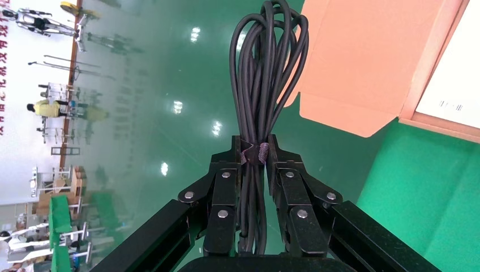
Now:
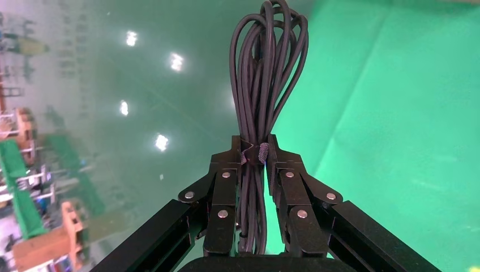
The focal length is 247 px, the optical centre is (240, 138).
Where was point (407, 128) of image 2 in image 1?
out of view
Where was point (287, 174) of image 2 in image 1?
on the gripper
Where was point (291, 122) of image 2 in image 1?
hidden
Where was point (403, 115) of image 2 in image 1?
out of view
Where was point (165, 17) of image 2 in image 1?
[223, 106]
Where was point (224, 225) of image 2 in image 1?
on the gripper
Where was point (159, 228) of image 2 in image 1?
on the gripper
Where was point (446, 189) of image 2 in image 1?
out of view
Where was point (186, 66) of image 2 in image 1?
hidden
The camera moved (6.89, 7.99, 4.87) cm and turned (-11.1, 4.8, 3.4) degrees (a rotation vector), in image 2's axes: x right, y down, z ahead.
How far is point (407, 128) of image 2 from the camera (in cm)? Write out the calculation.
Same point in image 1: out of view, so can't triangulate
Depth ≈ 31.9 cm
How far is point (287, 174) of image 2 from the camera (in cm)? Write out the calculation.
Same point in image 1: it moves with the camera, so can't triangulate
Depth ≈ 12.2 cm
